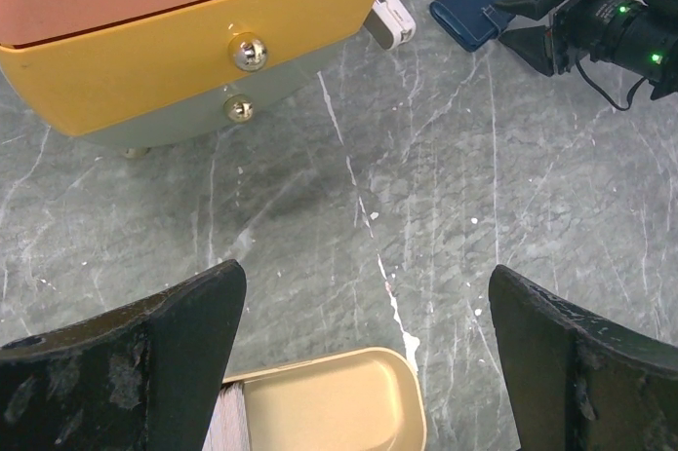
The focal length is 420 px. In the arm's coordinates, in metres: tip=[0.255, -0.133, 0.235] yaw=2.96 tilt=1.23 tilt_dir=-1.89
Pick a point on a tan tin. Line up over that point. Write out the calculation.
Tan tin: pixel (345, 402)
Where the gripper would land: (276, 317)
Error right in the picture ~ 0.062 m
Error up in the picture ~ -0.067 m
Picture right, in the arm's axes = (cos(yaw), sin(yaw)) = (cos(2.96), sin(2.96)) = (-0.984, 0.181)
Picture up, in the arm's axes = (-sin(yaw), cos(yaw)) = (-0.181, -0.984)
Move = error right * picture right + error up * picture up = 0.062 * (-0.984, 0.181) + (-0.067) * (-0.181, -0.984) = (-0.049, 0.077) m
New position = tip + move = (0.255, -0.133) + (-0.049, 0.077) = (0.206, -0.056) m
Length of the move = sqrt((-0.049)**2 + 0.077**2) = 0.091 m
Lined up to begin with (within 0.02 m)? 0.091 >= 0.02, so no
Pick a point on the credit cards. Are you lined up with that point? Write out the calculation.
Credit cards: pixel (231, 422)
Where the gripper would land: (276, 317)
Error right in the picture ~ -0.031 m
Error up in the picture ~ -0.072 m
Picture right, in the arm's axes = (cos(yaw), sin(yaw)) = (cos(2.96), sin(2.96)) = (-0.984, 0.181)
Picture up, in the arm's axes = (-sin(yaw), cos(yaw)) = (-0.181, -0.984)
Move = error right * picture right + error up * picture up = -0.031 * (-0.984, 0.181) + (-0.072) * (-0.181, -0.984) = (0.044, 0.065) m
New position = tip + move = (0.255, -0.133) + (0.044, 0.065) = (0.299, -0.068) m
Length of the move = sqrt(0.044**2 + 0.065**2) = 0.078 m
Lined up (within 0.02 m)? 0.078 >= 0.02, so no
